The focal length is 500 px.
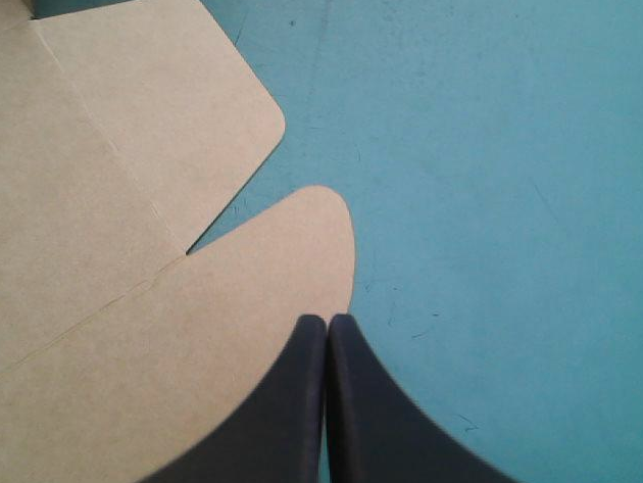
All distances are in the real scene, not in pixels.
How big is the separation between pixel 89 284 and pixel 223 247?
0.07m

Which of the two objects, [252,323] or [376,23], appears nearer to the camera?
[252,323]

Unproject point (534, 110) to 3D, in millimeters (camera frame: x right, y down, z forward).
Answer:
(143, -88, 337)

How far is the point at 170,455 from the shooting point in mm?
233

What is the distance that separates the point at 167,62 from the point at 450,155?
18.5 cm

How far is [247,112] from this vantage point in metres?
0.31

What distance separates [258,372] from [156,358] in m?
0.05

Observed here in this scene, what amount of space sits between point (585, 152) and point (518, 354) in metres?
0.14

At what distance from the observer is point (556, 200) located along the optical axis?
12.81 inches

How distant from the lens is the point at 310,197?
1.016ft

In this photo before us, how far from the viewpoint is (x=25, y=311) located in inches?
9.29

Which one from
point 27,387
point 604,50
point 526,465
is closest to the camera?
point 27,387

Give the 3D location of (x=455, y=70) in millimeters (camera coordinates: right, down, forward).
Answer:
(91, -115, 337)

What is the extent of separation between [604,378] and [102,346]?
0.916ft

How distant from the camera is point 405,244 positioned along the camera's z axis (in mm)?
310

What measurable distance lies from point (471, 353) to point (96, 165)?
235mm

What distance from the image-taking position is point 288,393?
0.278ft

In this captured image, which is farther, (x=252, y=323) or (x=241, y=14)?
(x=241, y=14)

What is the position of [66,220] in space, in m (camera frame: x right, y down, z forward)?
(-0.128, -0.011, 0.255)

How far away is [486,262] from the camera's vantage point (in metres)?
0.31

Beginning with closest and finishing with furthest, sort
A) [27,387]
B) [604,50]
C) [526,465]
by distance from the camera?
1. [27,387]
2. [526,465]
3. [604,50]

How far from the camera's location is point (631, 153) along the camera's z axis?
33.7 cm

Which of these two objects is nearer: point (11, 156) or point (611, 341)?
point (11, 156)
